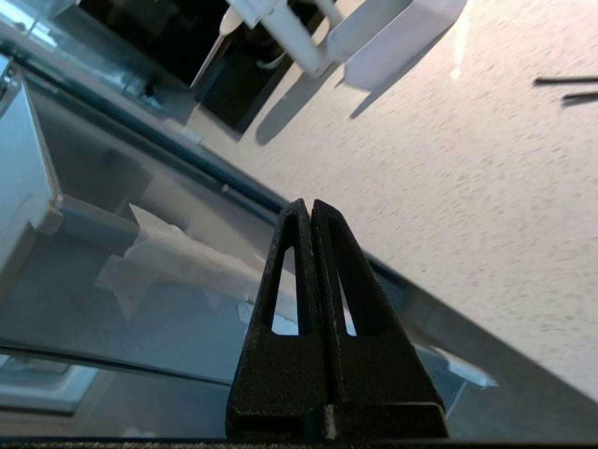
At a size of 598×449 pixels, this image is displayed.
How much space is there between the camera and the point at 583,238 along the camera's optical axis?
319mm

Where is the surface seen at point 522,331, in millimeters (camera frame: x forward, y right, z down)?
(317, 169, 81)

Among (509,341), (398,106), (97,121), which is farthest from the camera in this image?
(97,121)

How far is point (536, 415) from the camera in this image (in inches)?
38.96

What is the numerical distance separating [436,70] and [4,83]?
57.7cm

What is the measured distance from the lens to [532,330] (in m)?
0.313

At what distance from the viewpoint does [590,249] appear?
31.4cm

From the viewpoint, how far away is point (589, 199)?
329 millimetres

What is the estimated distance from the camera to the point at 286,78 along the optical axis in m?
0.684

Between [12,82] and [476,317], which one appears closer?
[476,317]

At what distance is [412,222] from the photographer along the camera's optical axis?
0.419 metres

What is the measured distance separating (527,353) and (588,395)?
42mm

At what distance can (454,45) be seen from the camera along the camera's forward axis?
0.480 meters

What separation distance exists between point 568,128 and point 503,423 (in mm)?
918

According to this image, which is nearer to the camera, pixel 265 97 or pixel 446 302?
pixel 446 302

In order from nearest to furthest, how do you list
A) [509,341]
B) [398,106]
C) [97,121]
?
[509,341], [398,106], [97,121]

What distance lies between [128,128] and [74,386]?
1.862 feet

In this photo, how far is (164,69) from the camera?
0.860 m

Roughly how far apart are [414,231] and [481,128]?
122 millimetres

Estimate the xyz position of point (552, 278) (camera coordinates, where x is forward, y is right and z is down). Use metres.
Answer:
(0.321, 0.193, 0.041)

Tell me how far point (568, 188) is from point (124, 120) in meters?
0.678

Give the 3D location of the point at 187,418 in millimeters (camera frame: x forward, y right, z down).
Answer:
(988, -279, 480)
